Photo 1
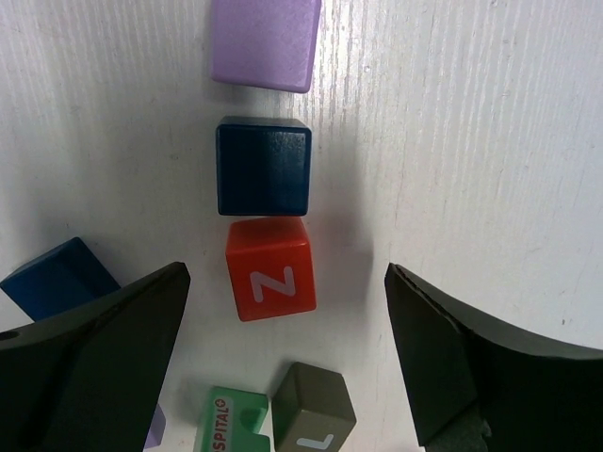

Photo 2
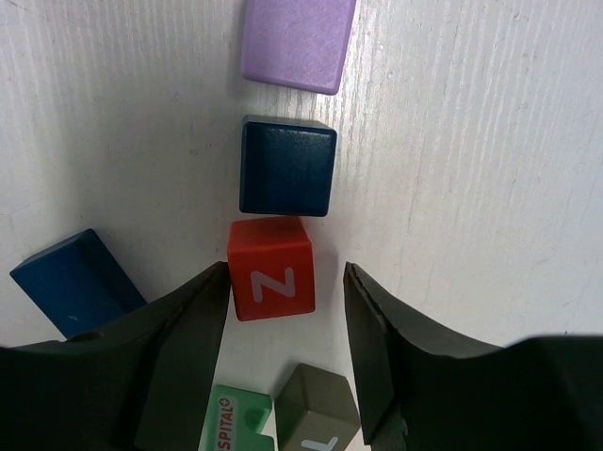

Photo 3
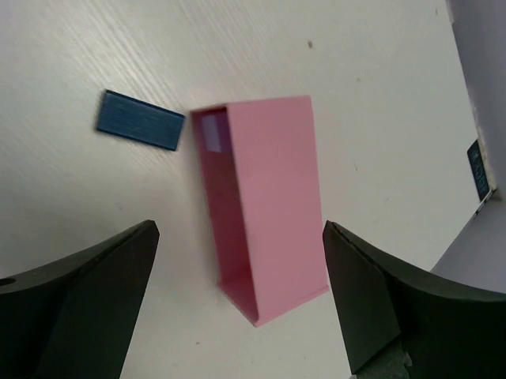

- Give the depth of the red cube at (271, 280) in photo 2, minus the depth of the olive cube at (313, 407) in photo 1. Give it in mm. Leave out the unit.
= -30
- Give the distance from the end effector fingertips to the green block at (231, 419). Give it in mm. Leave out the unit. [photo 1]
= 76
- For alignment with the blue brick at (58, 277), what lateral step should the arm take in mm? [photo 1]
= 85 left
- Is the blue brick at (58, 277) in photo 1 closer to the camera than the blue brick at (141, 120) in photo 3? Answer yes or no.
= Yes
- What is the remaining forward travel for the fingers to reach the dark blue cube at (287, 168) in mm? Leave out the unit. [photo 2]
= 8
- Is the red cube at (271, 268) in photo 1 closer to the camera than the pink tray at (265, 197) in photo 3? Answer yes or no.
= Yes
